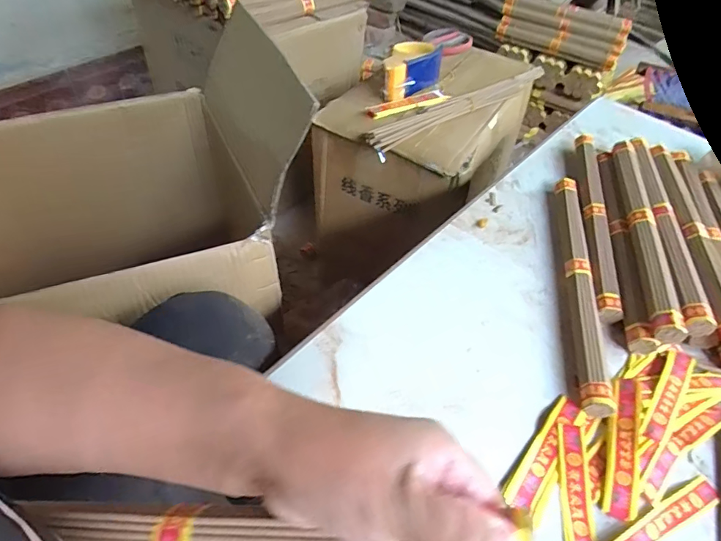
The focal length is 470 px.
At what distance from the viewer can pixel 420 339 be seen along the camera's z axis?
1.491ft

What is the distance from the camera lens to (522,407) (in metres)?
0.417

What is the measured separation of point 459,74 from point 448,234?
47.8cm

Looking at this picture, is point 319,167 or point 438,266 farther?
point 319,167

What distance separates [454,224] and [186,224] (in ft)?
1.586

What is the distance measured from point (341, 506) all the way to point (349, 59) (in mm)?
989

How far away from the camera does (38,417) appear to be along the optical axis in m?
0.216

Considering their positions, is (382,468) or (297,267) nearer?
(382,468)

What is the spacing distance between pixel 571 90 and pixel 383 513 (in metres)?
1.337

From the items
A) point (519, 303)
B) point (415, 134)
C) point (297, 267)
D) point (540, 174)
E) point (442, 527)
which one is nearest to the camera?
point (442, 527)

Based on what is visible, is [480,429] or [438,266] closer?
[480,429]

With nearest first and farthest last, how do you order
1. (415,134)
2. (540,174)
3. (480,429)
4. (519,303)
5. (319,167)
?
(480,429)
(519,303)
(540,174)
(415,134)
(319,167)

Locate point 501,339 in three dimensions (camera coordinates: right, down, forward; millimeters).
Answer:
(140, 68, 463)

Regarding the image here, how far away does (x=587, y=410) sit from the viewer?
0.416 metres

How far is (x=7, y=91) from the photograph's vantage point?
1.127 meters

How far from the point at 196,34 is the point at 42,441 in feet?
2.938

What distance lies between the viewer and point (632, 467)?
0.373 m

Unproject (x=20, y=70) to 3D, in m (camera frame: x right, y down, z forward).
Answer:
(-0.831, -0.487, 1.142)

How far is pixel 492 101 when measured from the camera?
0.812m

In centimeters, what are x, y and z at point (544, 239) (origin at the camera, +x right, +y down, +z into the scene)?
(22.1, -3.7, 56.2)

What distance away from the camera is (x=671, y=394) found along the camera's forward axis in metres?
0.419

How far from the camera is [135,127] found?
737 millimetres

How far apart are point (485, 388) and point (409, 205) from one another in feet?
1.332
